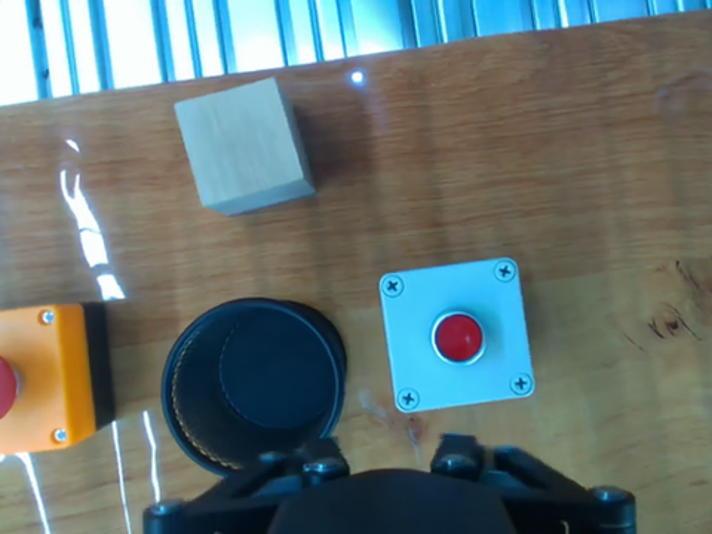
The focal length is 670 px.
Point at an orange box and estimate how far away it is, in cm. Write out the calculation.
Position in the image: (49, 338)
Endpoints: (12, 311), (28, 451)
Size in pixels = √((28 - 12)² + (451 - 311)²) = 141 px
Physical size ≈ 7.5 cm
Depth = focal length · physical size / size in pixels = 670 · 7.5 / 141 = 35.6 cm
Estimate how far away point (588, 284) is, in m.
0.435
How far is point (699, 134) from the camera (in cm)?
44.1
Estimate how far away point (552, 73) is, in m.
0.440
